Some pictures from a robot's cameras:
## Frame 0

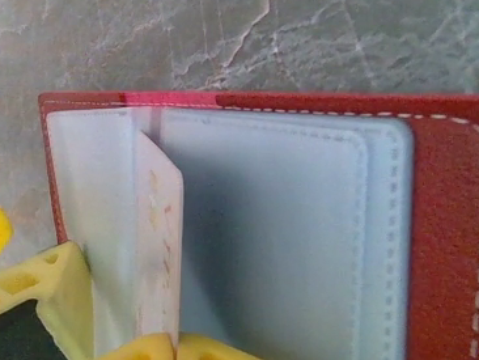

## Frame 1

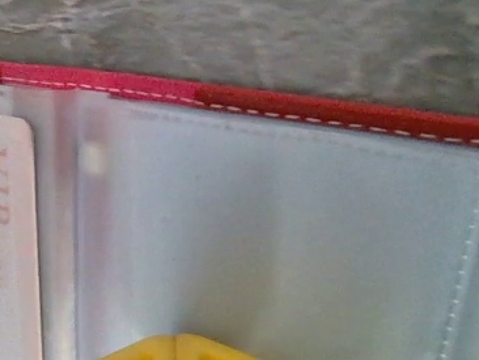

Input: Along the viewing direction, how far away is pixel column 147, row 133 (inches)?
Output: 3.5 inches
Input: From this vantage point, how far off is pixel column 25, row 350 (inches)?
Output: 4.5 inches
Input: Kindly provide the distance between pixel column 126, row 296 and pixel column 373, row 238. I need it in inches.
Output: 1.9 inches
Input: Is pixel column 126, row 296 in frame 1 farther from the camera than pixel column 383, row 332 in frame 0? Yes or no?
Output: yes
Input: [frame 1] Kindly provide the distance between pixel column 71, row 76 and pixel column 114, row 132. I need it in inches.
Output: 0.5 inches
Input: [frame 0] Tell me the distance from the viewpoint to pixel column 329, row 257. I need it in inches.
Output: 3.0 inches
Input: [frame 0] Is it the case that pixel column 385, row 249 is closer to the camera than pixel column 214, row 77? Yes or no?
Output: yes
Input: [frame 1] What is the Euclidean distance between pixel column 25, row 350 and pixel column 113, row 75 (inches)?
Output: 2.8 inches
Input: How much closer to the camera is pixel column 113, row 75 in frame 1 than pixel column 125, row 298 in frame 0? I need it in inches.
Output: 2.0 inches
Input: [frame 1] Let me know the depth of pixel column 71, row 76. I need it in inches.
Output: 3.7 inches
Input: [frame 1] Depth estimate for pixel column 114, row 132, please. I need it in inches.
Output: 3.6 inches
